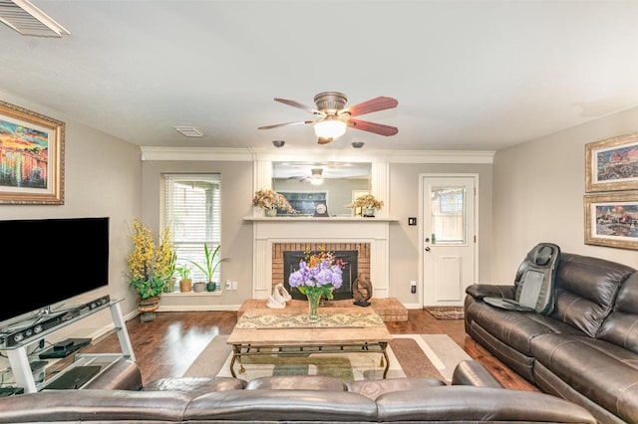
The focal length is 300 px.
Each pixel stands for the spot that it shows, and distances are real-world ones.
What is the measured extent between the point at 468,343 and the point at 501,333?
673mm

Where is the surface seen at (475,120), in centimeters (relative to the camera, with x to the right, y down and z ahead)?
(164, -96, 321)

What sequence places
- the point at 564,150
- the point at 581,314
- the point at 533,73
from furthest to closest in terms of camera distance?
1. the point at 564,150
2. the point at 581,314
3. the point at 533,73

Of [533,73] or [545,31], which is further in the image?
[533,73]

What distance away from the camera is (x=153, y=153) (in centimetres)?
463

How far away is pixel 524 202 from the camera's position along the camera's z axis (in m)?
4.21

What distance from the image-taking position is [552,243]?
3688mm

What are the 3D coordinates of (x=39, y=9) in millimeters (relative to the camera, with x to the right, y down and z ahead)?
(-1339, -971, 1456)

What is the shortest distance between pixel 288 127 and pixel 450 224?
3086 millimetres

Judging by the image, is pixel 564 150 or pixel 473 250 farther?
pixel 473 250

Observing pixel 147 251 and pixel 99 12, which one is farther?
pixel 147 251

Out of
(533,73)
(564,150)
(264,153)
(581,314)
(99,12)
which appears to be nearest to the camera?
(99,12)

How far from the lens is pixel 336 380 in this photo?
1.89m

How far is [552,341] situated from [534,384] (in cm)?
44

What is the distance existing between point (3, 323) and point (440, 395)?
3.15 meters

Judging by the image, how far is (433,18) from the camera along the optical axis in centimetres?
152

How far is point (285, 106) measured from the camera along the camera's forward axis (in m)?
2.78

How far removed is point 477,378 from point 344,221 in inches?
126

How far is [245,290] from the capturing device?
4.73m

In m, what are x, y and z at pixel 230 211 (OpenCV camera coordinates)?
(-1.37, -0.01, 4.74)

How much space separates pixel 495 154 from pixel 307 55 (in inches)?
162

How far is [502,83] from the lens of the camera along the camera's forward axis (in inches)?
89.0

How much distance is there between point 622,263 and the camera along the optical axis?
116 inches
